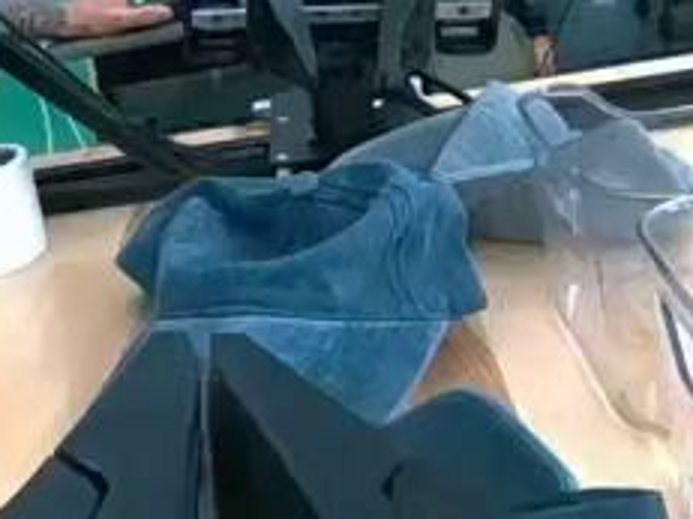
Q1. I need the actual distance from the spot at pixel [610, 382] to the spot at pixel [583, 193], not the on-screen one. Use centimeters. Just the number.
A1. 12.0

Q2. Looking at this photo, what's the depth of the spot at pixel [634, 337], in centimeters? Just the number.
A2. 50.3

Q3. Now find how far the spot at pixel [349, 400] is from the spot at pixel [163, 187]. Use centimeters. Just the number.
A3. 40.4

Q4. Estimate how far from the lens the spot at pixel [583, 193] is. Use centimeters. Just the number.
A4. 55.0

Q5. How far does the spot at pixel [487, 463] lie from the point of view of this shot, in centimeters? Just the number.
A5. 35.5

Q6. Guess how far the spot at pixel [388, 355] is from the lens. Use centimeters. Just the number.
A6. 45.6

